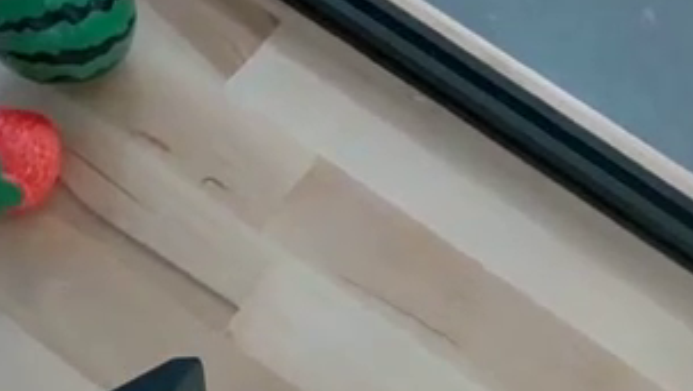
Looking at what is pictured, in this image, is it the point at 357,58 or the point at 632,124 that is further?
the point at 632,124

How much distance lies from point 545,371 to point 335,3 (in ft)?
0.612

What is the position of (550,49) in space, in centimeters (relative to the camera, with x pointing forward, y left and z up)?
(138.3, -37.9, 27.0)

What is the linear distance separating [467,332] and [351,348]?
0.161 feet

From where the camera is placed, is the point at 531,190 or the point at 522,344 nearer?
the point at 522,344

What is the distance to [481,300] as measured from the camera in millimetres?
311

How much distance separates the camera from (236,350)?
300mm

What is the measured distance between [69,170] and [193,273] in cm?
7.0

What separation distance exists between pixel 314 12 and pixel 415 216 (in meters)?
0.109

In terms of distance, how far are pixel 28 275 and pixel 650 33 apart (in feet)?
4.435

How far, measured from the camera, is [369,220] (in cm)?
32.3

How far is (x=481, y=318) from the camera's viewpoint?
1.009 feet

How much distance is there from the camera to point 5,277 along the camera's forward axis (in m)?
0.310

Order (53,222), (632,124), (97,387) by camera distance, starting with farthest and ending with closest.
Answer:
(632,124), (53,222), (97,387)

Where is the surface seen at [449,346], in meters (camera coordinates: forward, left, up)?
(0.303, -0.043, -0.063)

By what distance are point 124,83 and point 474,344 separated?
0.191m

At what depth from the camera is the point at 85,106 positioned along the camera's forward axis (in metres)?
0.340

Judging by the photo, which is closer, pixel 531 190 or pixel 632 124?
pixel 531 190

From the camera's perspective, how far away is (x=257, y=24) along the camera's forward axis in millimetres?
358

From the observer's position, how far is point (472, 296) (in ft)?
1.021

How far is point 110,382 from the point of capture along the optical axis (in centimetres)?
29.4

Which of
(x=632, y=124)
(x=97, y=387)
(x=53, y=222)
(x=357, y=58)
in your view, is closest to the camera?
(x=97, y=387)

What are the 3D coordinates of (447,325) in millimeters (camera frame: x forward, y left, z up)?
(306, -42, -55)
